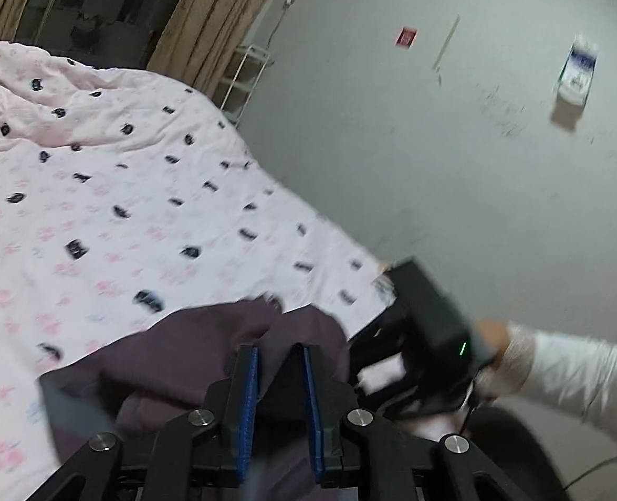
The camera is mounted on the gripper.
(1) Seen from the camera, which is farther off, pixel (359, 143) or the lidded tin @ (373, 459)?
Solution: The camera can't see the lidded tin from here.
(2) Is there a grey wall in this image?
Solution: Yes.
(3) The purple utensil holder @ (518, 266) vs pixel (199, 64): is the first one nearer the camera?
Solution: I can't find the purple utensil holder in this picture.
